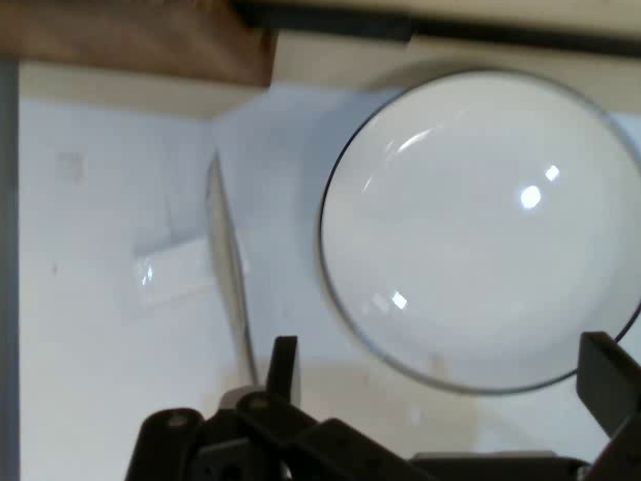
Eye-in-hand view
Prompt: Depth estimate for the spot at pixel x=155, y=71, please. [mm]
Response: 389 mm

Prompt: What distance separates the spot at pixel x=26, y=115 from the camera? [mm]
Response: 421 mm

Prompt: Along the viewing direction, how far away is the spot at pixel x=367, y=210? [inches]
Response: 14.5 in

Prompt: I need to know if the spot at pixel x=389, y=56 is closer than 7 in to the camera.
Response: no

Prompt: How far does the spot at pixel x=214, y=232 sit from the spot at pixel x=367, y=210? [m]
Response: 0.099 m

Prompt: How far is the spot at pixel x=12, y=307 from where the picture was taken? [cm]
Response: 42.2 cm

